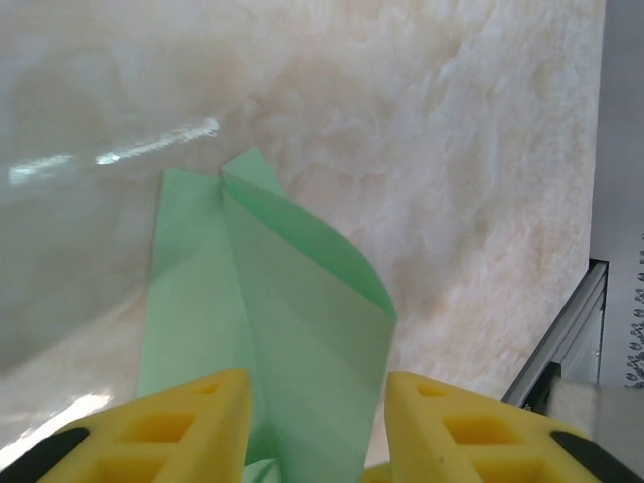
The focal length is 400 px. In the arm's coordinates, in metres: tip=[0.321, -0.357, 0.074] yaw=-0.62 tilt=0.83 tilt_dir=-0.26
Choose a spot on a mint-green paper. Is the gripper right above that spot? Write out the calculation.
Mint-green paper: at (260, 291)
Where the gripper would land: (199, 325)
Gap right in the image ≈ 0.013 m
Gap up in the image ≈ 0.012 m
Image right, in the arm's axes = (cos(yaw), sin(yaw)) = (cos(-0.62), sin(-0.62)) = (0.814, -0.581)
Image up, in the arm's axes = (-sin(yaw), cos(yaw)) = (0.581, 0.814)
Move = gap right × image right + gap up × image up = 0.013 × (0.814, -0.581) + 0.012 × (0.581, 0.814) = (0.018, 0.002) m
Goal = tip + move = (0.321, -0.357) + (0.018, 0.002) = (0.339, -0.355) m
Distance to move = √(0.018² + 0.002²) = 0.018 m
Lined up (within 0.02 m)? 0.018 < 0.02, so yes
